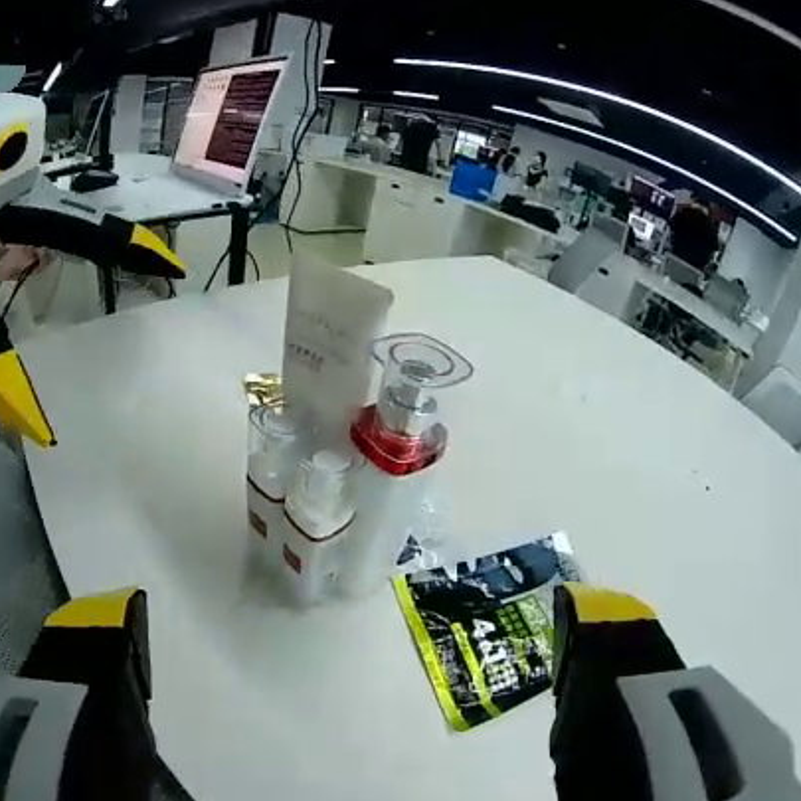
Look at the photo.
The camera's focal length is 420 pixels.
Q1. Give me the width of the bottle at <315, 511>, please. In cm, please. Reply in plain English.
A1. The bottle at <315, 511> is roughly 3.1 centimeters across.

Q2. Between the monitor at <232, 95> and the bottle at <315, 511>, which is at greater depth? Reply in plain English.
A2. Of the monitor at <232, 95> and the bottle at <315, 511>, the one sitting further away is the monitor.

